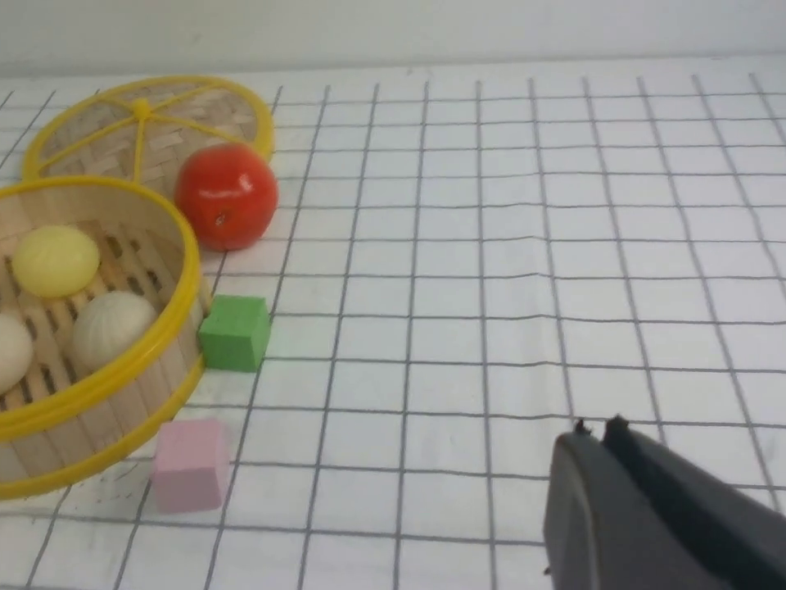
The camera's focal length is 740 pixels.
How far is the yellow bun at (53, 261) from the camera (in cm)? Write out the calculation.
Real span ≈ 5.6 cm
Edges: (12, 261), (99, 261)
Apparent span = 99 - 12 = 87 px
Distance = focal length × real span / apparent span = 740 × 5.6 / 87 = 47.6 cm
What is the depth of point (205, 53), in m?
0.778
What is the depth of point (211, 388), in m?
0.479
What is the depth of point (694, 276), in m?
0.501
